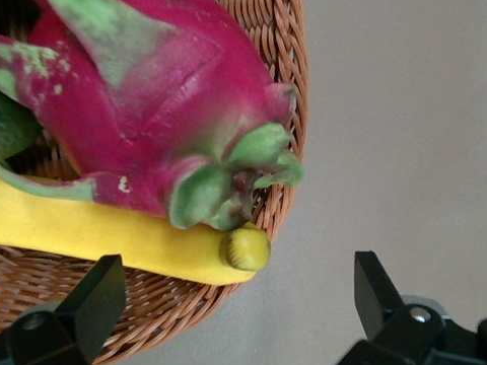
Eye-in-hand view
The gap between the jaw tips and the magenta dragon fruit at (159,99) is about 0.08 m.
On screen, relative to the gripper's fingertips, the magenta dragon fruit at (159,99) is higher.
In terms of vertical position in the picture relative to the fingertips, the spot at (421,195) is further up.
